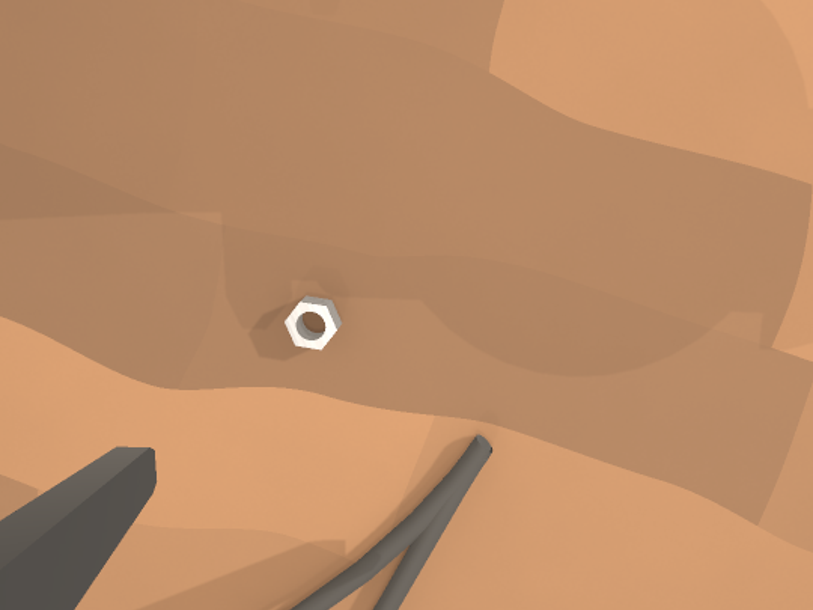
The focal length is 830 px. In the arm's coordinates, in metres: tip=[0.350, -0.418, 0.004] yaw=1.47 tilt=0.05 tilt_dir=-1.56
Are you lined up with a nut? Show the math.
Nut: at (306, 335)
Spot straight below the gripper: (500, 359)
Offset right in the picture ≈ -0.042 m
Offset up in the picture ≈ 0.005 m
Picture right, in the arm's axes = (cos(yaw), sin(yaw)) = (cos(1.47), sin(1.47)) = (0.101, 0.995)
Picture up, in the arm's axes = (-sin(yaw), cos(yaw)) = (-0.995, 0.101)
Move = offset right × picture right + offset up × picture up = -0.042 × (0.101, 0.995) + 0.005 × (-0.995, 0.101) = (-0.009, -0.041) m
Goal = tip + move = (0.350, -0.418) + (-0.009, -0.041) = (0.341, -0.459) m
Distance to move = √((-0.009)² + (-0.041)²) = 0.042 m
Lined up (within 0.02 m)? 0.042 ≥ 0.02, so no
